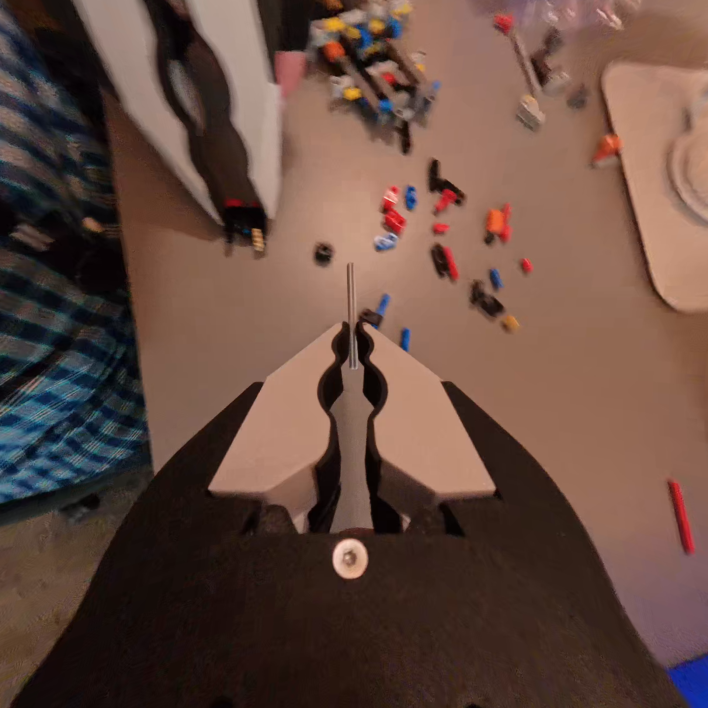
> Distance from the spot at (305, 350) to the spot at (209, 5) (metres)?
0.147m
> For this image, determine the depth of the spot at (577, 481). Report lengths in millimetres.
206mm
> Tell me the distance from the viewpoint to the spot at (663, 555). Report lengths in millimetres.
208mm
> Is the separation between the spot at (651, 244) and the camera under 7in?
nope
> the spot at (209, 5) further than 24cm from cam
nope
